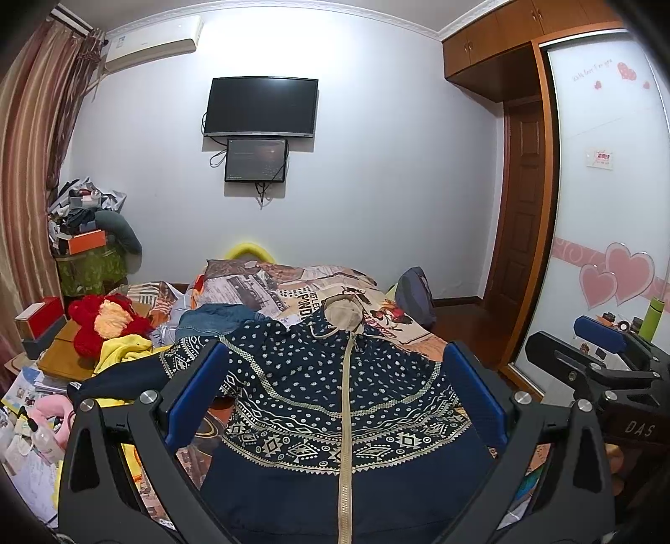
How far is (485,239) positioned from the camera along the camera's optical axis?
2.15 meters

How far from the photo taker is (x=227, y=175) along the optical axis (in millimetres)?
1462

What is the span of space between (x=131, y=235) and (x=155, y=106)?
0.97m

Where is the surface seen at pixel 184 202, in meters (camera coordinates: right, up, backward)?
(-1.053, 0.469, -1.509)

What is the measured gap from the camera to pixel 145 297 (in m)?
0.98

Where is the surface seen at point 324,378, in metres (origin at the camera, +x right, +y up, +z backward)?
(-0.026, -0.227, -0.508)

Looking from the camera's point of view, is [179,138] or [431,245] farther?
[431,245]

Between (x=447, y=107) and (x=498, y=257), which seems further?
(x=498, y=257)

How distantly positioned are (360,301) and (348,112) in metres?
1.40

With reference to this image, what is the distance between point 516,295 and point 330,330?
6.325 ft

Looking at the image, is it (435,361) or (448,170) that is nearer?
(435,361)

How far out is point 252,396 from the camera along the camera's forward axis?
1.416 feet

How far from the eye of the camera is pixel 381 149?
170.9 centimetres

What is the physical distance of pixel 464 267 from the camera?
2.19 metres

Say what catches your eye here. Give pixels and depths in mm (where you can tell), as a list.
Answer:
- red plush toy [105,322]
- navy zip-up hooded jacket [335,398]: 444 mm

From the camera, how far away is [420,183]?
185.5 cm

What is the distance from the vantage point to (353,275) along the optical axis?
1.14 meters

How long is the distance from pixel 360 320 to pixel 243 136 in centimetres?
140.7
